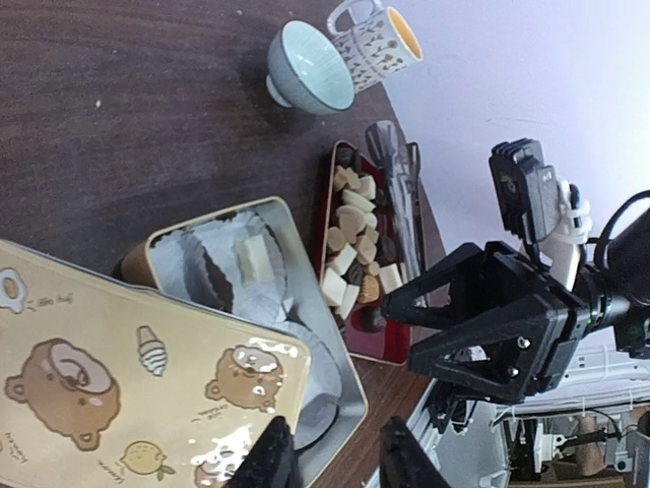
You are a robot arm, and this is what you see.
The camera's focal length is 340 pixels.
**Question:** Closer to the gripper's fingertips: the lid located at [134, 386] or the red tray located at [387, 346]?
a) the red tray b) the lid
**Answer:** b)

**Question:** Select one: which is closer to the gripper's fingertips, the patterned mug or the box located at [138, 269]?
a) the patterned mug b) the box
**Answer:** b)

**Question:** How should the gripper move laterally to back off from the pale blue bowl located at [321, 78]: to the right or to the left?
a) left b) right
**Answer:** b)

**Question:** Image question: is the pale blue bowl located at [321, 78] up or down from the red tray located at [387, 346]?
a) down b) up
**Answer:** b)

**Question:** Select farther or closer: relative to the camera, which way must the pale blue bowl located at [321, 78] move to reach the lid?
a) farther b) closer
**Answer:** b)

